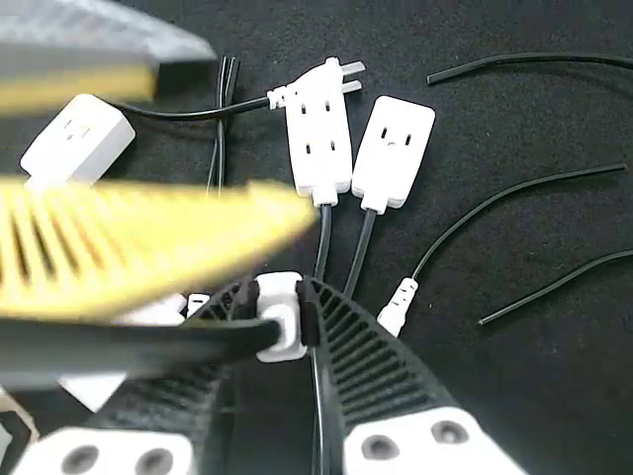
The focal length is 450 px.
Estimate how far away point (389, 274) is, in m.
0.21
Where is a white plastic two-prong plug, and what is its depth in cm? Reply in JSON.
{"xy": [319, 142], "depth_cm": 21.2}
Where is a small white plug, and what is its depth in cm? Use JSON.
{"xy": [392, 317], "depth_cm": 19.3}
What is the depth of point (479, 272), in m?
0.21
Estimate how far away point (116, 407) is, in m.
0.08
